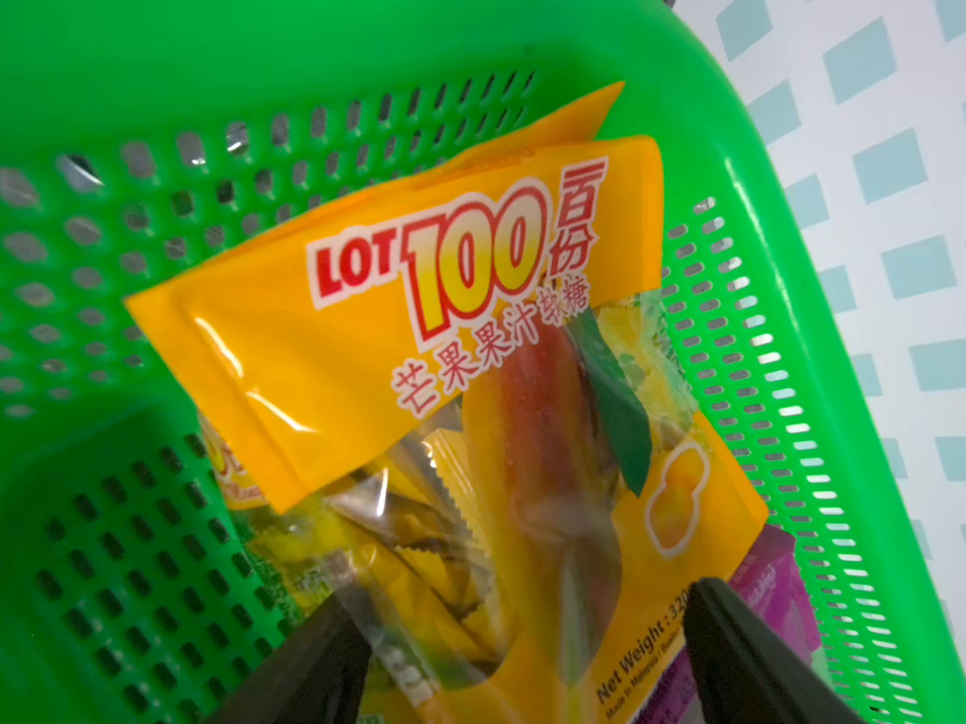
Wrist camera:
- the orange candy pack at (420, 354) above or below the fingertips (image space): Above
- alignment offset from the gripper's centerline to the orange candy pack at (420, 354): Left 1.1 inches, up 1.8 inches
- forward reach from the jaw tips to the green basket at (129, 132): 0.8 inches
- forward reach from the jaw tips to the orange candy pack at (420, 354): 1.2 inches
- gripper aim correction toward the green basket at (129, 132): Left 2.8 inches, up 3.5 inches
